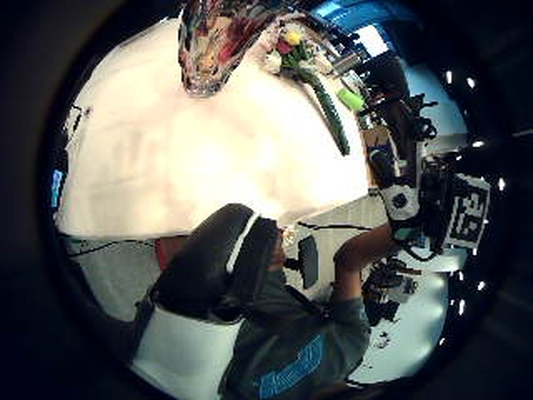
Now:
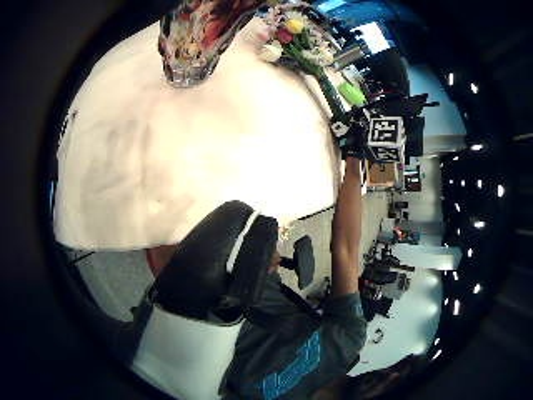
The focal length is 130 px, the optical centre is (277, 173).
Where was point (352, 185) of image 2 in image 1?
moved
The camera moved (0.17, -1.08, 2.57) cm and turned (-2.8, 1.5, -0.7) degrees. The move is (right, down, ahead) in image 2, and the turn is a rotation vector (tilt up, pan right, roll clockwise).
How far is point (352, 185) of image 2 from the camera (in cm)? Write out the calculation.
Match in image 1: it moved, so can't triangulate
Depth by eye ≈ 32.4 cm
